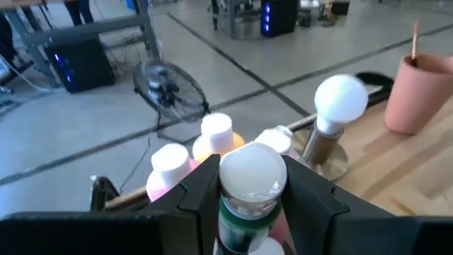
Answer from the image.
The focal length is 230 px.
- Comparing the gripper with the white cap at (216, 123), is the gripper the one farther to the right? (yes/no)
- yes
- Is the end effector's horizontal position to the right of the yellow bottle? (yes/no)
- yes
